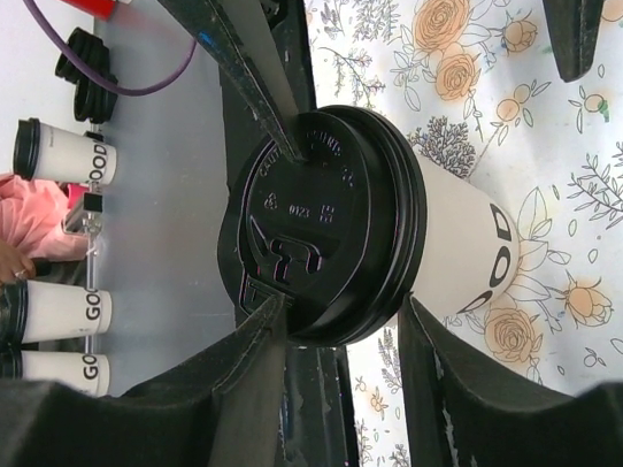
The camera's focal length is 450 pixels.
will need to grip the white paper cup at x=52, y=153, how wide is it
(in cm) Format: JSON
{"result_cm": 7.1}
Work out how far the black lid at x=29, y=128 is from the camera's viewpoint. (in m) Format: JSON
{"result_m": 0.611}
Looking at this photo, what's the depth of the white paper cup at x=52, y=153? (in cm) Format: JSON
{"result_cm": 61.9}
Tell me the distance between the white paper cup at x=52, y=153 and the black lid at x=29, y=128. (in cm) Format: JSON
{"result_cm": 4.3}
